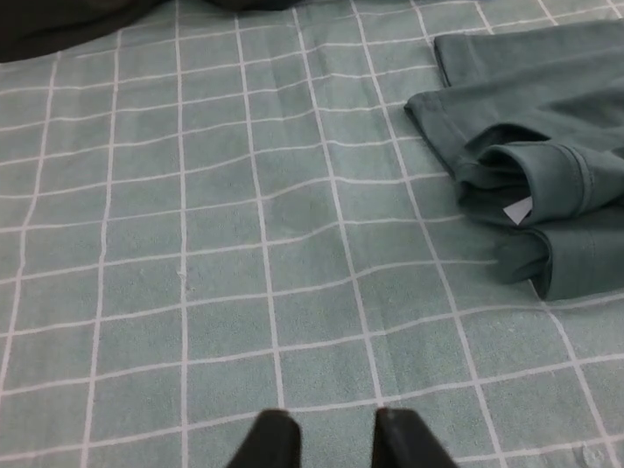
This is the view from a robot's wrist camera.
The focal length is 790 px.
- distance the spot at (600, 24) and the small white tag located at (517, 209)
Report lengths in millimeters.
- Roughly 257 millimeters in a straight line.
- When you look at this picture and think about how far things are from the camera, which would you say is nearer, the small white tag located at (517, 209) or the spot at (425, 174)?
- That's the small white tag located at (517, 209).
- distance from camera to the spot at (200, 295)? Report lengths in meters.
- Approximately 0.432 meters.
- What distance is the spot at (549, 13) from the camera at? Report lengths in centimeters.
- Estimated at 61.1 centimeters.
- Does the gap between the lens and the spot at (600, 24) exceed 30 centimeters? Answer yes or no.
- yes
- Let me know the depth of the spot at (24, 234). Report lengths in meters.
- About 0.480 meters from the camera.
